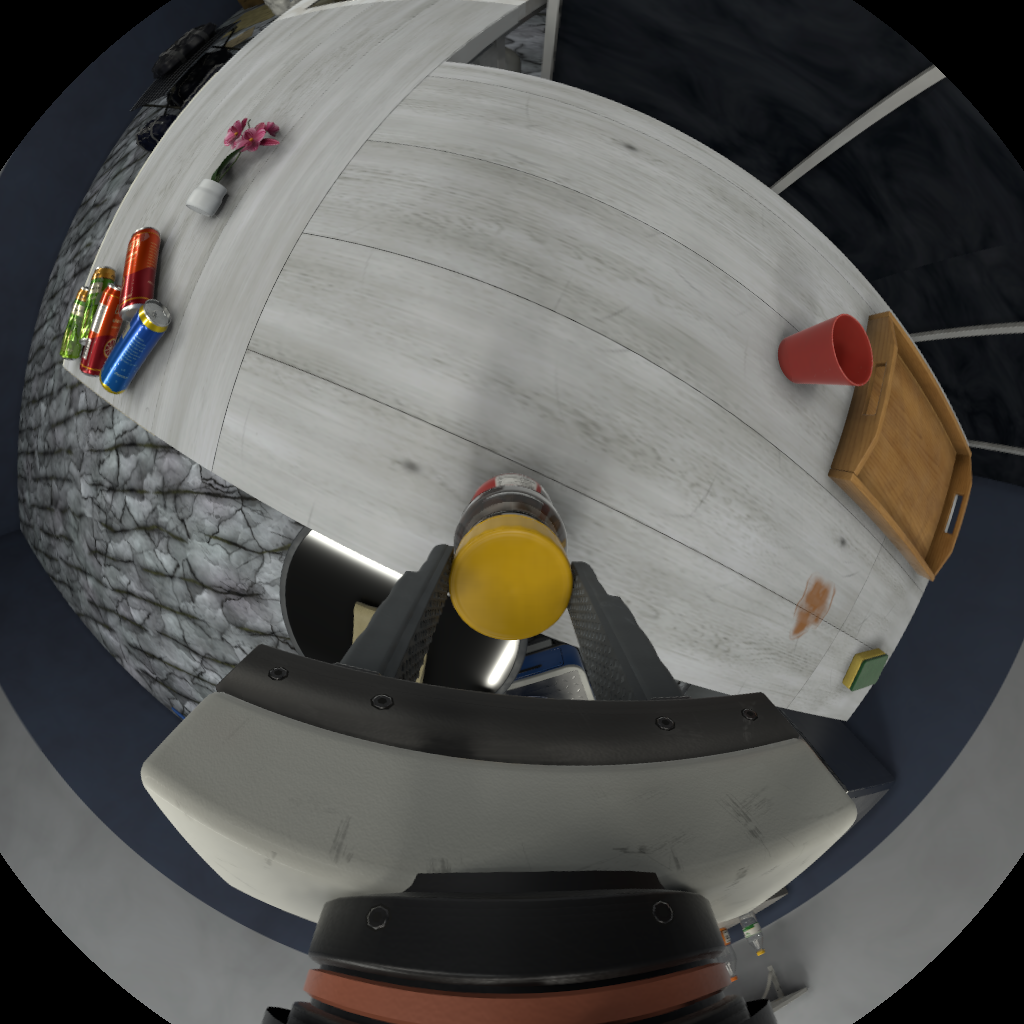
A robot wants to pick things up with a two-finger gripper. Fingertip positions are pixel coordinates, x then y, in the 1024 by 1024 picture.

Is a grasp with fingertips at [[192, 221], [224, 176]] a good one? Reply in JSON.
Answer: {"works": true}

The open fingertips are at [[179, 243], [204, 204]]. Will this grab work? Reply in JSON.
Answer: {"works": false, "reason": "finger_hits_object"}

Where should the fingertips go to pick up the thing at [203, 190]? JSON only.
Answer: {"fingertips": [[198, 218], [225, 181]]}

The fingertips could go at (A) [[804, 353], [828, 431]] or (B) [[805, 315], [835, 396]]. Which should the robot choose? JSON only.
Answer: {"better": "B", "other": "slips"}

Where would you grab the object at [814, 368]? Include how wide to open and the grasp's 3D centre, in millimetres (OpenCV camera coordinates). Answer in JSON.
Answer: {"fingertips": [[807, 319], [830, 393]], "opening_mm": 79, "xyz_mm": [310, -157, 259]}

